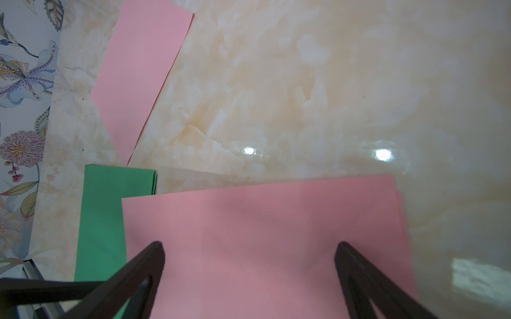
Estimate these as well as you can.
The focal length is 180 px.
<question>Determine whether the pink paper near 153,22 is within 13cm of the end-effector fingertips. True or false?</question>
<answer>false</answer>
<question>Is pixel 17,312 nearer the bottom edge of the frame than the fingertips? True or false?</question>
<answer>true</answer>
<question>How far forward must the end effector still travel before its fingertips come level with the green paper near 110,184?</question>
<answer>~13.2cm</answer>
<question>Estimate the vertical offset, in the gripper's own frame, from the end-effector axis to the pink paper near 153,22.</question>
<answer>up 12.5cm</answer>
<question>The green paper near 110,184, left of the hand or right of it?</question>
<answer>left</answer>
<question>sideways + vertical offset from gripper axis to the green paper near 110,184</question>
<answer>left 18.8cm, down 5.4cm</answer>
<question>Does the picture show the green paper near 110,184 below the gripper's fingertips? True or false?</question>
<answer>false</answer>
